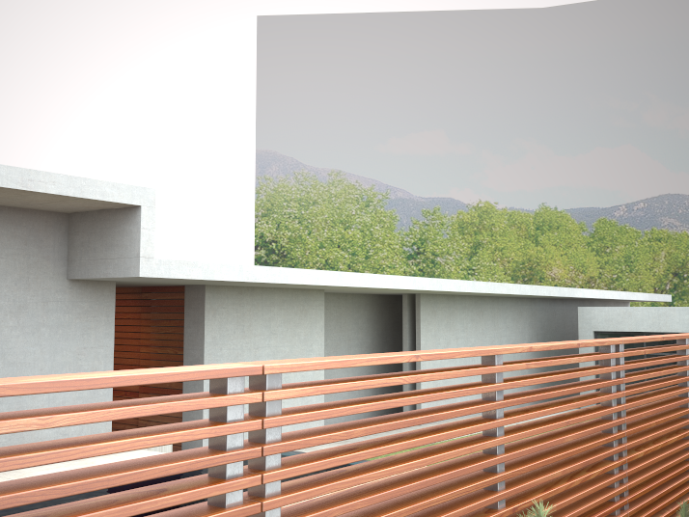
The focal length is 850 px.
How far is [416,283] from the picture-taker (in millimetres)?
16608

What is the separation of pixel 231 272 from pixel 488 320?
1172cm

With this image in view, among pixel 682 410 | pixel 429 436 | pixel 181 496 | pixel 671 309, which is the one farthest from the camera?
pixel 671 309

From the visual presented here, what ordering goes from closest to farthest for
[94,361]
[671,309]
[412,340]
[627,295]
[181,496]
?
[181,496] → [94,361] → [412,340] → [671,309] → [627,295]

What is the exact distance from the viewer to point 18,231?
11.1 m

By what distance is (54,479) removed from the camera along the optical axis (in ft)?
7.07

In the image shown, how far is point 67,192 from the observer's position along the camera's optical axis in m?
9.97

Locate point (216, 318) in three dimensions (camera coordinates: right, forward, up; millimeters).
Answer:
(-2129, 14150, -1003)

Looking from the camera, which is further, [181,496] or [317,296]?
[317,296]

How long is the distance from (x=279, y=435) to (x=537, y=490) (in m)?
2.28

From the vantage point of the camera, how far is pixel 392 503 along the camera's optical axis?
3486 millimetres

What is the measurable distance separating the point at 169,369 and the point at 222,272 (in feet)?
32.0

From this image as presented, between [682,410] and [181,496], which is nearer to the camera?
[181,496]

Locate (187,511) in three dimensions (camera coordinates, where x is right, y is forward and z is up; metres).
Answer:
(-0.47, 2.57, -0.76)

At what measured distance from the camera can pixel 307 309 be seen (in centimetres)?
1619

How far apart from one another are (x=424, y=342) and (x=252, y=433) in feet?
56.2

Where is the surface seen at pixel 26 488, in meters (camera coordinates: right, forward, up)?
(-0.77, 2.05, -0.55)

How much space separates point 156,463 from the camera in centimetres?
240

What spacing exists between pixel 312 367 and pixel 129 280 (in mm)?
9574

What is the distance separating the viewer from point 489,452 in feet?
13.8

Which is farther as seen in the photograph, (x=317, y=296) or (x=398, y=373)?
(x=317, y=296)

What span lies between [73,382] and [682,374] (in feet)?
20.3

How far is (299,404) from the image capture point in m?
15.9
